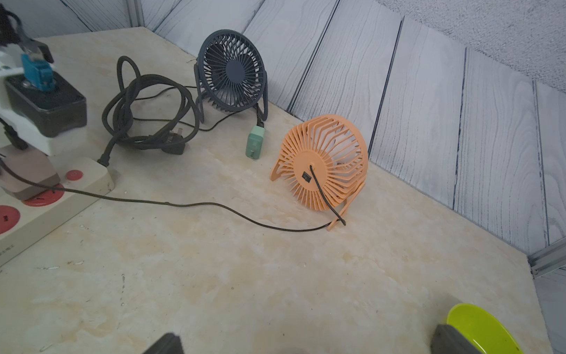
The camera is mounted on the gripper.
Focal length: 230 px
Q: Is the dark blue fan at (x=231, y=68) farther from the camera than point (x=422, y=336)? Write 1 for yes and 0 for no.
A: 1
Q: When you look at this photo, can you tell me which of the two, the pink plug adapter at (x=27, y=173) or the loose green plug at (x=256, y=143), is positioned farther away from the camera that took it?
A: The loose green plug.
Q: I'm checking: the orange desk fan at (x=323, y=160) further than 20 centimeters from the camera? Write 1 for yes and 0 for no.
A: 1
